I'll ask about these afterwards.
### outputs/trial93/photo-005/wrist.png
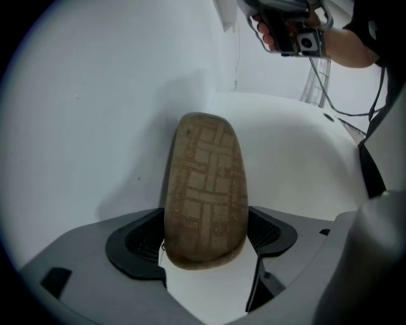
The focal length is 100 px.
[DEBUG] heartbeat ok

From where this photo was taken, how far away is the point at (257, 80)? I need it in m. 1.49 m
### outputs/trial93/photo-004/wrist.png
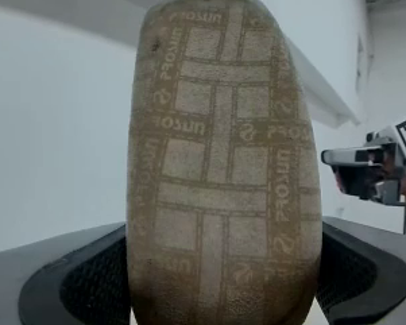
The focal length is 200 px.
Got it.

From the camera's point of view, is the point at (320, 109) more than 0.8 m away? yes
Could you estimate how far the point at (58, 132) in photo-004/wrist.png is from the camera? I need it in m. 0.39 m
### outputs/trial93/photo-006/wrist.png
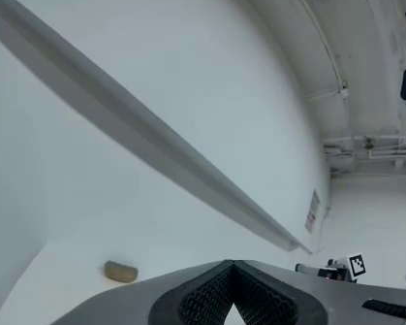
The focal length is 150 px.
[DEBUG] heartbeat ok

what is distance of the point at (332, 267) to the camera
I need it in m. 0.22 m
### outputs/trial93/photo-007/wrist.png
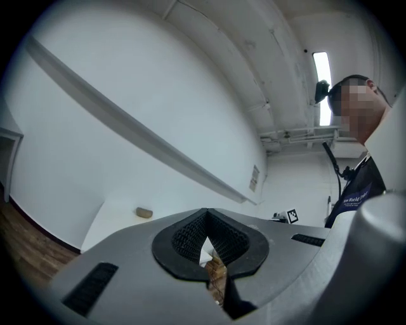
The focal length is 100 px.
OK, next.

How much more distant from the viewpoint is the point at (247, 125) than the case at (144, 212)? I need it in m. 1.21 m
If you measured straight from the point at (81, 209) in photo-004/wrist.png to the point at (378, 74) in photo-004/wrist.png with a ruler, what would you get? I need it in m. 3.10 m
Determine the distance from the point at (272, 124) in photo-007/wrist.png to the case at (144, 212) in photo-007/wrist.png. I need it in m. 2.88 m
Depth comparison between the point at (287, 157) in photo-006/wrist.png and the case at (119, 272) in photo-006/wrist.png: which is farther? the point at (287, 157) in photo-006/wrist.png
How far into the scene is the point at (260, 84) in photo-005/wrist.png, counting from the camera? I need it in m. 1.51 m
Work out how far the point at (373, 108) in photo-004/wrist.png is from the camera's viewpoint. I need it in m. 1.99 m
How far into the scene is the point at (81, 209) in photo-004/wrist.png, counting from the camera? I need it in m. 0.47 m
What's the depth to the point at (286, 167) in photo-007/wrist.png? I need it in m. 2.35 m
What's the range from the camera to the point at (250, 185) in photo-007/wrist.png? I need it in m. 2.02 m
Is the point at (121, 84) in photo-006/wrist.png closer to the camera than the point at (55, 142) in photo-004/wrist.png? no
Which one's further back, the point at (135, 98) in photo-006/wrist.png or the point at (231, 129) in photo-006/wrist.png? the point at (231, 129) in photo-006/wrist.png
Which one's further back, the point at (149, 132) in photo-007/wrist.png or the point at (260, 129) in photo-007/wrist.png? the point at (260, 129) in photo-007/wrist.png
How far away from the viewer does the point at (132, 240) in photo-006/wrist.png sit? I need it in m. 0.71 m
